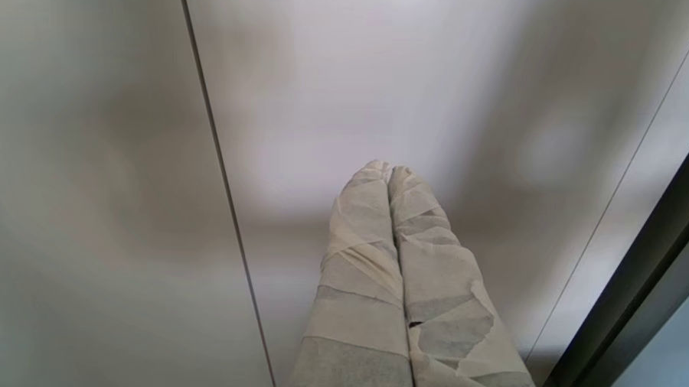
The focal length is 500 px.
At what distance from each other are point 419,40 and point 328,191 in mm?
194

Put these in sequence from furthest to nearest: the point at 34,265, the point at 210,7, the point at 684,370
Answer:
1. the point at 684,370
2. the point at 34,265
3. the point at 210,7

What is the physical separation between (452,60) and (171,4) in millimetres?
239

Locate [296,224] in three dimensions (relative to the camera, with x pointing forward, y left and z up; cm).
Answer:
(58.4, 5.6, -3.7)

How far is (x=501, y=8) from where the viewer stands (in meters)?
0.418

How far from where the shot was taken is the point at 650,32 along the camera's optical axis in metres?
0.447

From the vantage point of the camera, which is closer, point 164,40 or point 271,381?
point 164,40

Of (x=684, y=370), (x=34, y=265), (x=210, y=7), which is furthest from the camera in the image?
(x=684, y=370)

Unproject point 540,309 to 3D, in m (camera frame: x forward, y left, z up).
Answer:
(0.782, -0.310, -0.184)

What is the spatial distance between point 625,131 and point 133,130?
1.642 feet

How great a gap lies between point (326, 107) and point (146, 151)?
18.3 centimetres

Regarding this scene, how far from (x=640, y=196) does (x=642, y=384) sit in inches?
17.82

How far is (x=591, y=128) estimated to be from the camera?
0.520m

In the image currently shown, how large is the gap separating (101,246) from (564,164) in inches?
21.33

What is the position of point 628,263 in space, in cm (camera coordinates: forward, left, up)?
(72.0, -41.4, -10.3)

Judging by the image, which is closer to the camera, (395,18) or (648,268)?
(395,18)

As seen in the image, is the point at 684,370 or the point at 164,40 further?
the point at 684,370

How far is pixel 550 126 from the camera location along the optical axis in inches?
20.20

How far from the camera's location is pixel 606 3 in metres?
0.423

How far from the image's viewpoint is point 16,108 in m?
0.444

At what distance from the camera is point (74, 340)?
2.397 ft

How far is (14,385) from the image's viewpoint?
0.814m

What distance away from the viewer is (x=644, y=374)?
828 mm
